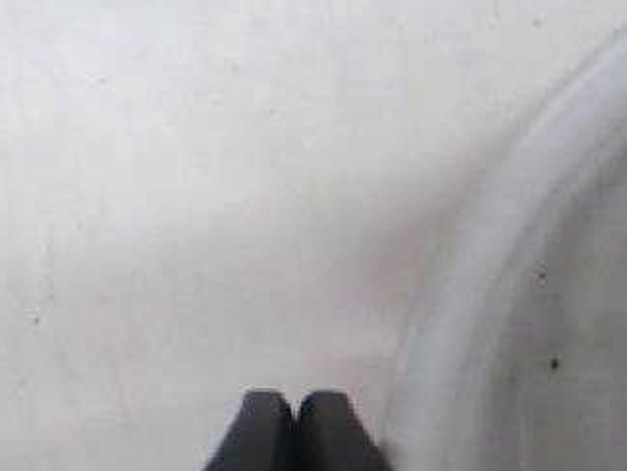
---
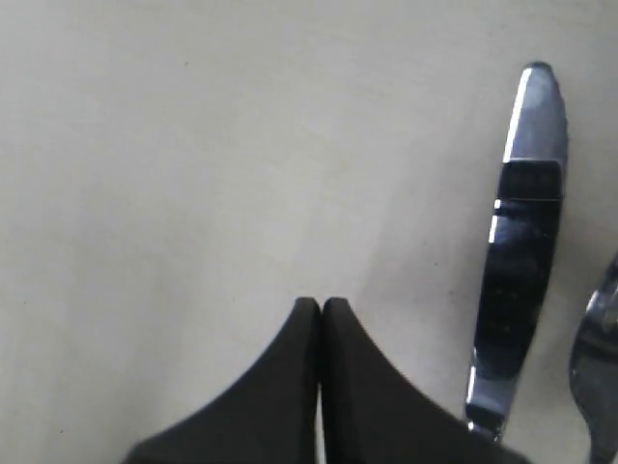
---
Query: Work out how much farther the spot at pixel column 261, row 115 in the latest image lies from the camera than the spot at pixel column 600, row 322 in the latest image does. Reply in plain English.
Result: Roughly 4.3 cm.
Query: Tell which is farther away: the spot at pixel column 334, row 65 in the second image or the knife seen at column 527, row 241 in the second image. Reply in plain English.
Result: The spot at pixel column 334, row 65 in the second image, by depth.
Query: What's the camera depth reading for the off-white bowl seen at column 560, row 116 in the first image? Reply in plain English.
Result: Roughly 15.0 cm from the viewpoint.
